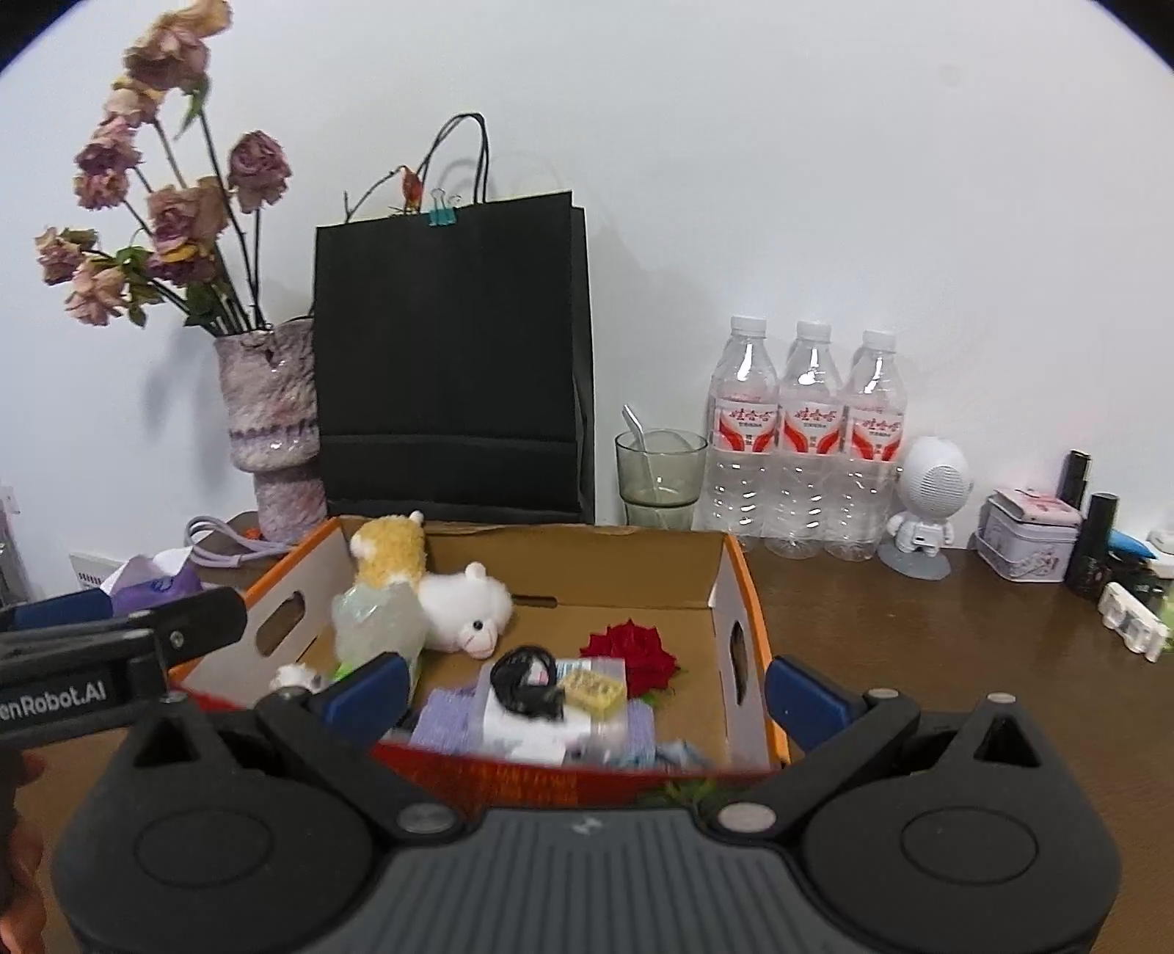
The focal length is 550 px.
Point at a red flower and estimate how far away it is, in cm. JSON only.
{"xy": [650, 667], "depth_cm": 33.7}
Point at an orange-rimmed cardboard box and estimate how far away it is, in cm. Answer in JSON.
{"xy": [577, 581], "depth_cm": 43.6}
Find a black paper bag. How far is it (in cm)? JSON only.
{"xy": [450, 336], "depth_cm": 42.9}
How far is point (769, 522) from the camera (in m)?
0.51
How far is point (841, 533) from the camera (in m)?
0.51
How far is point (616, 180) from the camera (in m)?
0.45
